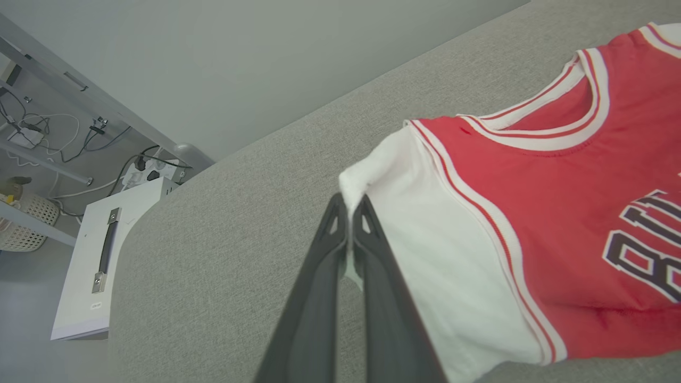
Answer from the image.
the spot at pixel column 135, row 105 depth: 17.6 inches.
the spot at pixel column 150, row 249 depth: 11.9 inches.
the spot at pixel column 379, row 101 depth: 12.1 inches.
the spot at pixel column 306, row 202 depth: 10.2 inches.
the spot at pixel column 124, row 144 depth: 41.6 inches.
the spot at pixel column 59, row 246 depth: 34.1 inches.
